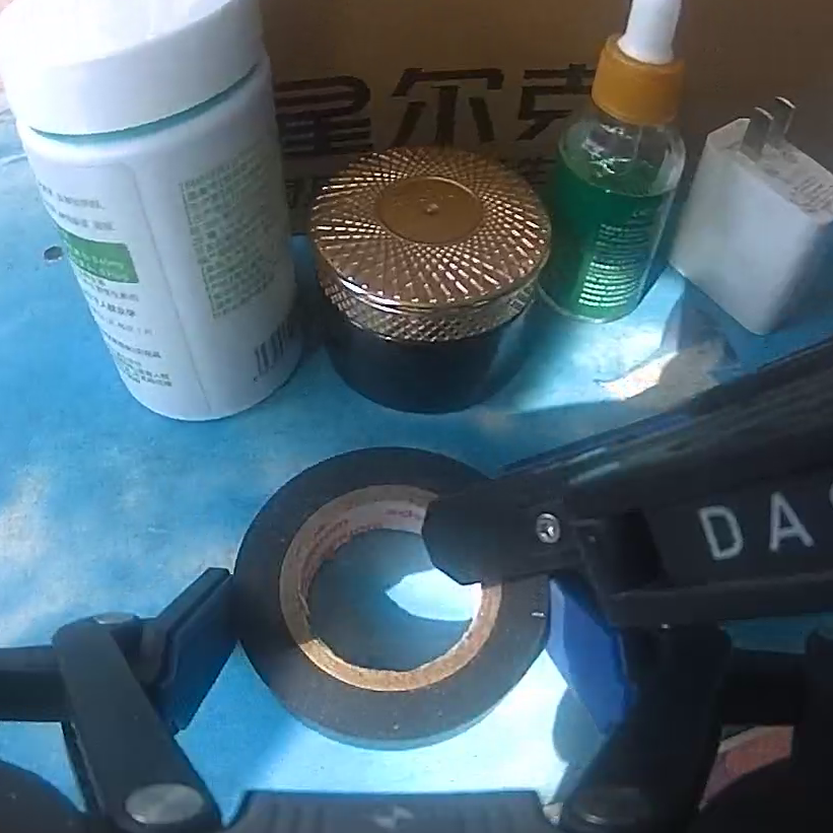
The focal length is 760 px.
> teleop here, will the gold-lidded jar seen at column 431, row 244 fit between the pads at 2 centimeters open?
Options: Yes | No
No
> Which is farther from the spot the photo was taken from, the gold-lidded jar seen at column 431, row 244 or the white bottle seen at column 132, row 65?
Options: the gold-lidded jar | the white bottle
the gold-lidded jar
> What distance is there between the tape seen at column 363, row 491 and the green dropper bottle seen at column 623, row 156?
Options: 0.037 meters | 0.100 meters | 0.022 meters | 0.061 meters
0.100 meters
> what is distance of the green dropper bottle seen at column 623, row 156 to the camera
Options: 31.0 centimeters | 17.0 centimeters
17.0 centimeters
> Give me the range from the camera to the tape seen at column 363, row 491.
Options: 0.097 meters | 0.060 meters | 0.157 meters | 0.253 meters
0.157 meters
